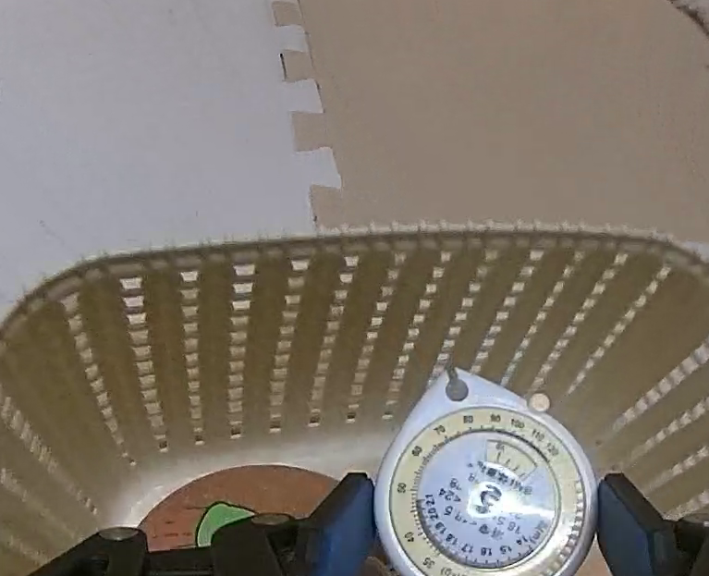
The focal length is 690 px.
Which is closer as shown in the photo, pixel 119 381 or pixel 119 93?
pixel 119 381

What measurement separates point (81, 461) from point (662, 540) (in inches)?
5.81

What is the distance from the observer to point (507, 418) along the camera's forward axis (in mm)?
141

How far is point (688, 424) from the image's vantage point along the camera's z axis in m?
0.19

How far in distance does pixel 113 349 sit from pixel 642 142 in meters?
0.31

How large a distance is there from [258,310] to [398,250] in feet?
0.12

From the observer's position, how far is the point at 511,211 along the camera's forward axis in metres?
0.30

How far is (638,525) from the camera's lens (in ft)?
0.35

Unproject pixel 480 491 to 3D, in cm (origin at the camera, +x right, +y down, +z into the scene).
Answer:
(2.5, 4.2, 13.5)

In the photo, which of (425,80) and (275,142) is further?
(425,80)

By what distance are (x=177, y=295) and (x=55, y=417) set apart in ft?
0.14

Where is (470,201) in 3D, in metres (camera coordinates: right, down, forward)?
(0.051, -0.039, 0.304)

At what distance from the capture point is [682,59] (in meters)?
0.43

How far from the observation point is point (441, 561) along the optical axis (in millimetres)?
130

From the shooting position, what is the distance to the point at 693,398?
7.28 inches

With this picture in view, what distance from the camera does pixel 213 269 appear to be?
150 millimetres

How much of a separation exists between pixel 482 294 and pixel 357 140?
6.06 inches

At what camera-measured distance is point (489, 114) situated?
34.3 centimetres

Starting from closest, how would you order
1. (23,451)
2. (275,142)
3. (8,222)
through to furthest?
(23,451) → (8,222) → (275,142)

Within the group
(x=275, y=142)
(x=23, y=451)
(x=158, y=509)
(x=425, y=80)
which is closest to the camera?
(x=23, y=451)

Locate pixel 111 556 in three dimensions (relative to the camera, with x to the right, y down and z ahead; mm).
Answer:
(-37, 38, 91)

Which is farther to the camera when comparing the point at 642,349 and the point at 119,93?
the point at 119,93

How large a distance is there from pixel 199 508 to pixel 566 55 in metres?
0.34
